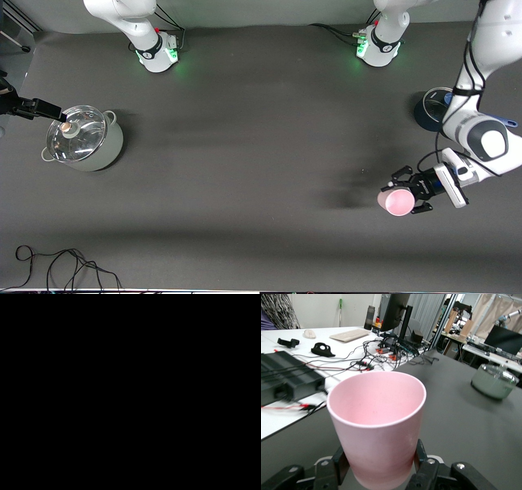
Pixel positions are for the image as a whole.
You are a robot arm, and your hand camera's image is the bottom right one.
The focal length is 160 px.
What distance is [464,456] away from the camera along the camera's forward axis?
1.711 feet

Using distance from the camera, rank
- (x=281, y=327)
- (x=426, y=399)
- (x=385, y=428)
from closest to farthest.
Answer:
(x=385, y=428) < (x=426, y=399) < (x=281, y=327)

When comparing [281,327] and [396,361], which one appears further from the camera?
[281,327]

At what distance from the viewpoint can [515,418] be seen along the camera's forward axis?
0.863 meters

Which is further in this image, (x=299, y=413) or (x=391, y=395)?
(x=299, y=413)

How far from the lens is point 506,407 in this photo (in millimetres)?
951

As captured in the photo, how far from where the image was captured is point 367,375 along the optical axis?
0.140m

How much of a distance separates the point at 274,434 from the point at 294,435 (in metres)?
0.047

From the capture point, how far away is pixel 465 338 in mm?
2708

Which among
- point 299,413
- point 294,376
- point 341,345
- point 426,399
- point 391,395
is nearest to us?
point 391,395

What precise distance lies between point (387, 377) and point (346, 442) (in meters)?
0.067

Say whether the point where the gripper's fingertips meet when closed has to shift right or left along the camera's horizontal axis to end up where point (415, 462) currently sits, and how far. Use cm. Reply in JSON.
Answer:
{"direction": "right", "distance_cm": 3.0}

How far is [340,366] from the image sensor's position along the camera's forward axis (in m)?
0.785

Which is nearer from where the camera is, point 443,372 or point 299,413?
point 299,413

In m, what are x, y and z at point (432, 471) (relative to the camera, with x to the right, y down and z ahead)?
(0.026, 0.050, 0.102)

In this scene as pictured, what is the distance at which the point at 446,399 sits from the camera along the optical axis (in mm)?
815

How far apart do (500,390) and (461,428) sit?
511mm

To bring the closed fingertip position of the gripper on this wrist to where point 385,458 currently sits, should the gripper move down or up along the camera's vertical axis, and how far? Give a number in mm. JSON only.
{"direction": "up", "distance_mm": 20}

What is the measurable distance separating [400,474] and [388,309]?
3.218ft

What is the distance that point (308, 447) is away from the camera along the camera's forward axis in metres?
0.393

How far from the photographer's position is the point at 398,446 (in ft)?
0.330

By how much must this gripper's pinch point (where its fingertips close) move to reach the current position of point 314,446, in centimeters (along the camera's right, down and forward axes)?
(-18.8, 7.1, 23.7)

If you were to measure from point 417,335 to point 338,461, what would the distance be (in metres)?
1.450

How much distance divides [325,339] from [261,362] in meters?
0.550

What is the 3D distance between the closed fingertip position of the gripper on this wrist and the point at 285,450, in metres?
0.328

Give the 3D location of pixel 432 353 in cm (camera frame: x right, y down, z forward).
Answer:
(36.6, -37.6, 147.2)

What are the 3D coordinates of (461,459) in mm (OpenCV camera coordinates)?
(221, 211, 504)
